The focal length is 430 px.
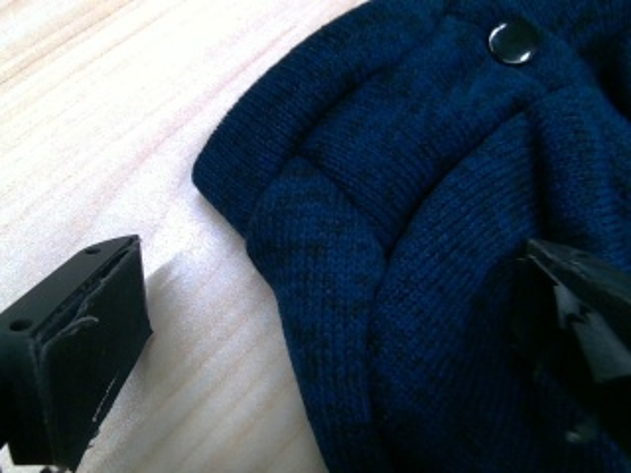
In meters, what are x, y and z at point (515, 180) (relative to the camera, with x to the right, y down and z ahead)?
(0.044, -0.012, 0.096)

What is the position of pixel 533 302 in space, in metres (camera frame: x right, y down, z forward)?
(0.039, 0.012, 0.080)

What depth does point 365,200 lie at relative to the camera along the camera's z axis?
8.7 centimetres

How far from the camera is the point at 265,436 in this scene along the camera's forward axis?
0.09 metres

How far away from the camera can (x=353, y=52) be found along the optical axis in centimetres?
9.5

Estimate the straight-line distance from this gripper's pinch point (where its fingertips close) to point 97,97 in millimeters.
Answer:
79

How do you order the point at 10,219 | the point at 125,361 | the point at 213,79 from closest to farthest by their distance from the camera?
the point at 125,361 < the point at 10,219 < the point at 213,79

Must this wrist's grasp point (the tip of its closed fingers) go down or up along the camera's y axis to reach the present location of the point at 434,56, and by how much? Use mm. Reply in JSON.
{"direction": "up", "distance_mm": 48}

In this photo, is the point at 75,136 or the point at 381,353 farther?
the point at 75,136

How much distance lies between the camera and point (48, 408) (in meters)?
0.06

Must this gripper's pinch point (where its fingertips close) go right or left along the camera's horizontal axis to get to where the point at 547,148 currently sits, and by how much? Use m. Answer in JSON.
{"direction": "right", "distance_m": 0.047}

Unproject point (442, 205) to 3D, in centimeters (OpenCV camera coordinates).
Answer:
(2.6, -0.6, 9.1)

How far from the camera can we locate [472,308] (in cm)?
8.1

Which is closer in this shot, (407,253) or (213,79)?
(407,253)

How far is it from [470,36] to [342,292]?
7.2 centimetres

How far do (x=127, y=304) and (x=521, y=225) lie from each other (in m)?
0.08

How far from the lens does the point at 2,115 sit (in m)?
0.11

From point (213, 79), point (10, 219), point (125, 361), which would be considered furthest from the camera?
point (213, 79)

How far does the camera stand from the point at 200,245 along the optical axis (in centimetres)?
10.6

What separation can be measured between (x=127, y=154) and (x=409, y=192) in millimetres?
74

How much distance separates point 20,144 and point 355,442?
11.0cm

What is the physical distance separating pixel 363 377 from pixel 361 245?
0.082 ft

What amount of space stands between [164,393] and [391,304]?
0.177 ft

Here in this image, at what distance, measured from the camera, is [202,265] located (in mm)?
104

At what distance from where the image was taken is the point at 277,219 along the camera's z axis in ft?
0.28

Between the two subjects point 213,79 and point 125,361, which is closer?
point 125,361

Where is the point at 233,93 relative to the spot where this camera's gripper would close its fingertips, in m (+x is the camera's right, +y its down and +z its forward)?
(-0.028, -0.048, 0.009)
